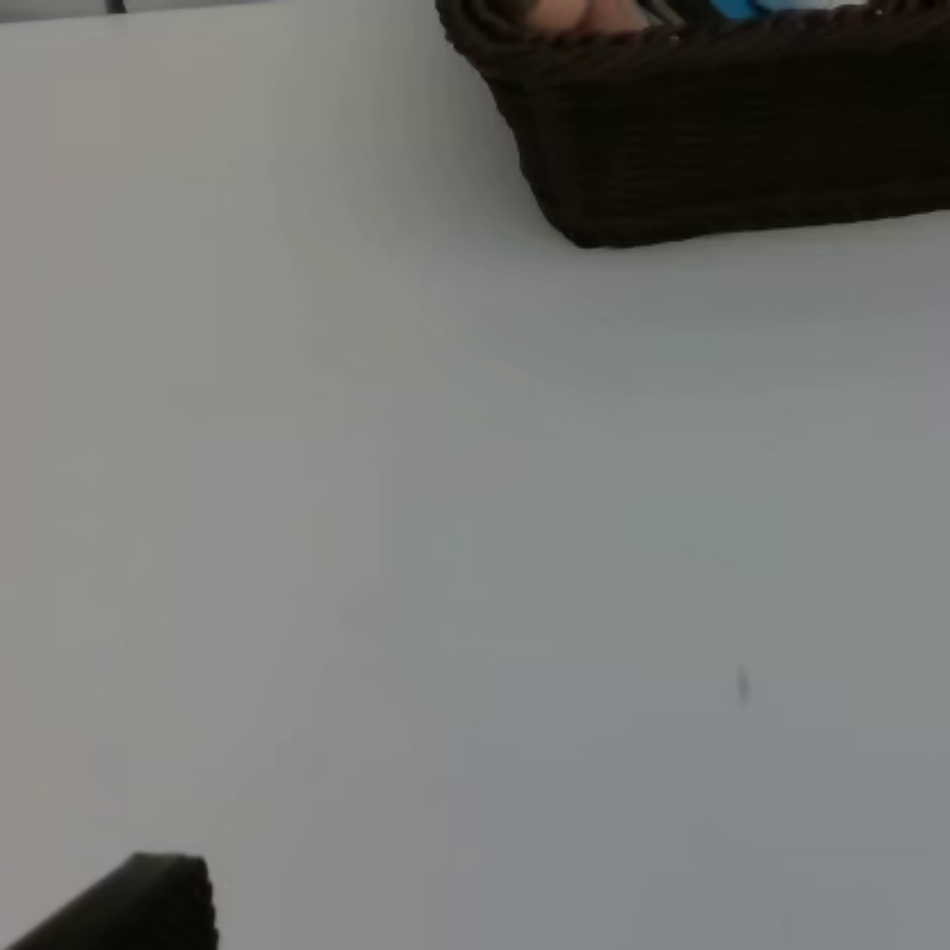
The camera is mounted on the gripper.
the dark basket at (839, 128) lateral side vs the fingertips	Right
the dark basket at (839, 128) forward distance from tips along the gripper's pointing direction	347 millimeters
